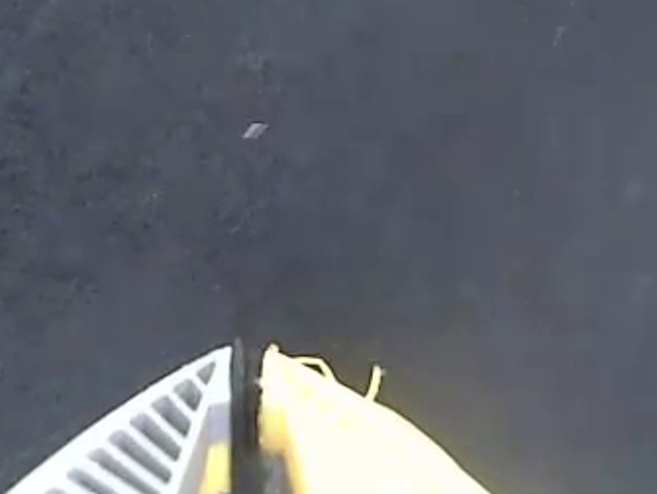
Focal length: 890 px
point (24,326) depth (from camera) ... 6.6 inches
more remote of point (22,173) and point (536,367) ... point (536,367)
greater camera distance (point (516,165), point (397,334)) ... point (516,165)
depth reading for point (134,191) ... 7.3 inches
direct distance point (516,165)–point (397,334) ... 2.7 inches
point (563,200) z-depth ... 10.3 inches
